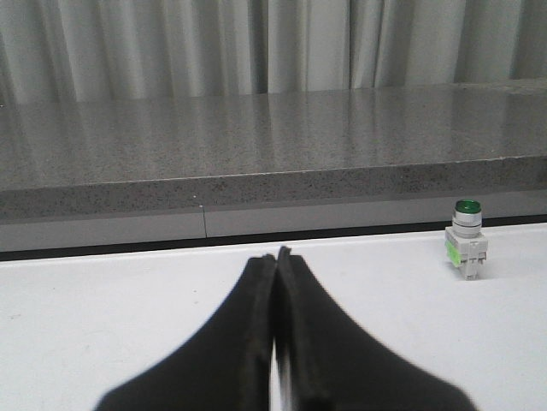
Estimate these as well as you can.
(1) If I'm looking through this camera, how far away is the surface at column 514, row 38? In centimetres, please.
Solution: roughly 111.0cm
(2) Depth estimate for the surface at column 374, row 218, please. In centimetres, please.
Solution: roughly 55.2cm
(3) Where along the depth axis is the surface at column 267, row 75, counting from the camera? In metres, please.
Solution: roughly 1.120m
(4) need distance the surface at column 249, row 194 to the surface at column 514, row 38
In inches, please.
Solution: roughly 38.4in
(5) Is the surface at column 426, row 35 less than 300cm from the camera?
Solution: yes
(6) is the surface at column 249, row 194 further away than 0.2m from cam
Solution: yes
